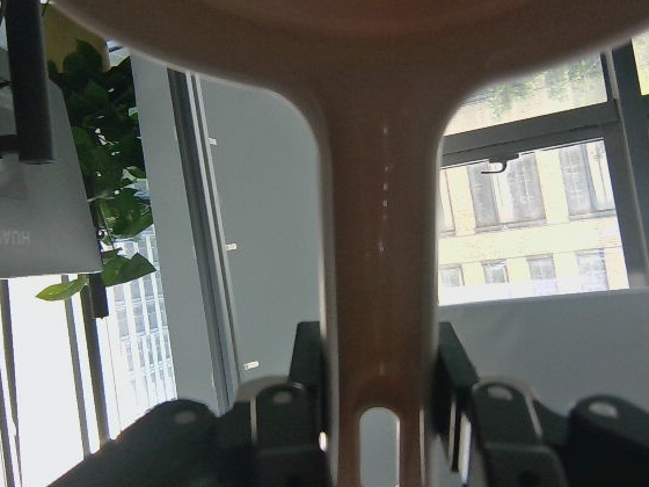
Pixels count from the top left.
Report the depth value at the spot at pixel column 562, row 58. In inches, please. 5.5
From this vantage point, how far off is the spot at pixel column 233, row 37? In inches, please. 5.7
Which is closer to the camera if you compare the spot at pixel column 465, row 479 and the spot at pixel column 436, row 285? spot at pixel column 465, row 479
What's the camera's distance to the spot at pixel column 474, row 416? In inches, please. 4.2
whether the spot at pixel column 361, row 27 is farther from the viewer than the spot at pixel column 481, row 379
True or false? true
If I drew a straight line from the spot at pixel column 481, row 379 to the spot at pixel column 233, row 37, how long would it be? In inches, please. 4.2
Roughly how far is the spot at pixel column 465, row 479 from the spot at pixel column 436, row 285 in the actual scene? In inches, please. 1.8
